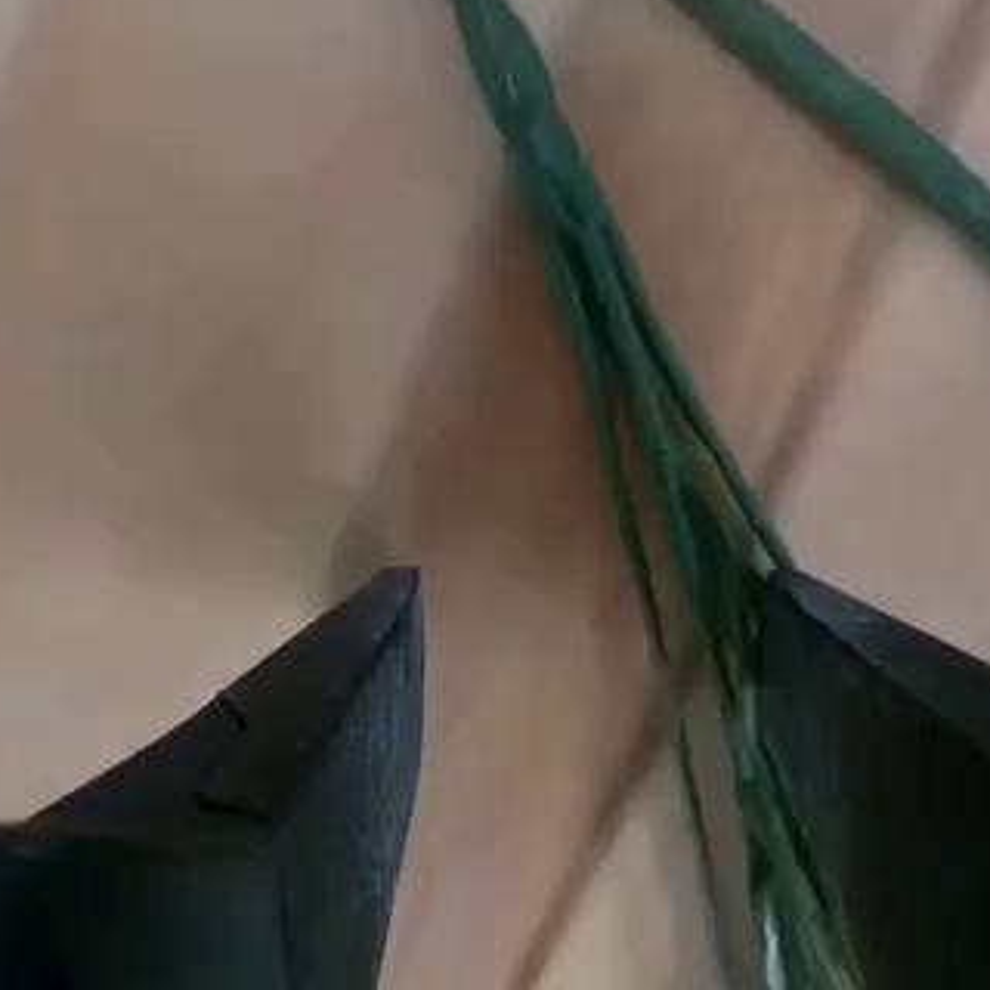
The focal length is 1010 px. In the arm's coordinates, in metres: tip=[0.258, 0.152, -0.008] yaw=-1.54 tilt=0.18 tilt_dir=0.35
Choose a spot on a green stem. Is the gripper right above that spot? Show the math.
Green stem: at (660, 443)
Where the gripper would land: (604, 604)
Error right in the picture ≈ 0.005 m
Error up in the picture ≈ 0.018 m
Picture right, in the arm's axes = (cos(yaw), sin(yaw)) = (cos(-1.54), sin(-1.54)) = (0.031, -1.000)
Picture up, in the arm's axes = (-sin(yaw), cos(yaw)) = (1.000, 0.031)
Move = error right × picture right + error up × picture up = 0.005 × (0.031, -1.000) + 0.018 × (1.000, 0.031) = (0.018, -0.004) m
New position = tip + move = (0.258, 0.152) + (0.018, -0.004) = (0.276, 0.148) m
Distance to move = √(0.018² + (-0.004)²) = 0.018 m
Lined up (within 0.02 m)? 0.018 < 0.02, so yes
